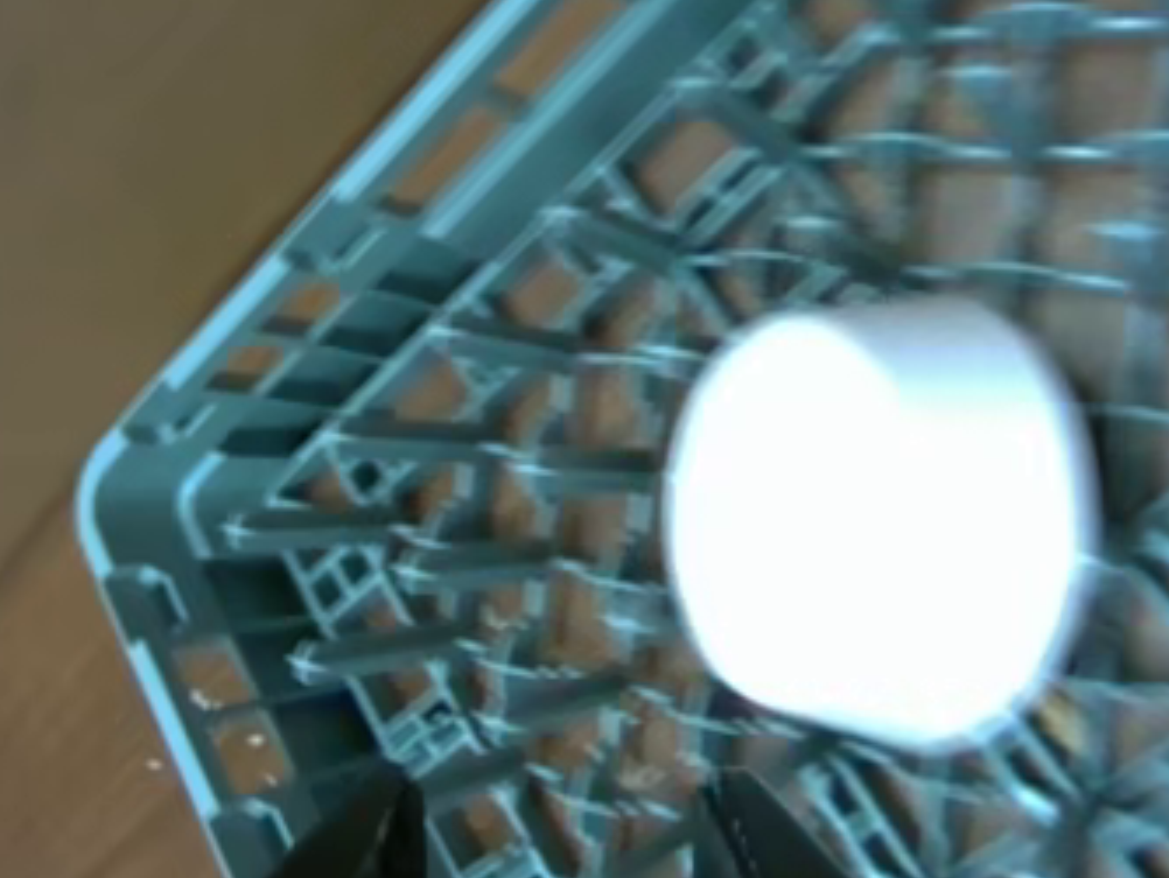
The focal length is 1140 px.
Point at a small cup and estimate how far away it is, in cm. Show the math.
Pixel: (880, 466)
Opposite edges: (882, 306), (882, 739)
Apparent span = 739 - 306 = 433 px
Physical span ~ 10.7 cm
Depth = focal length * physical span / apparent span = 1140 * 10.7 / 433 = 28.2 cm
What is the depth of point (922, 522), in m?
0.27
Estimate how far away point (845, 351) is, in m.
0.29
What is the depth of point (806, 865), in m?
0.07
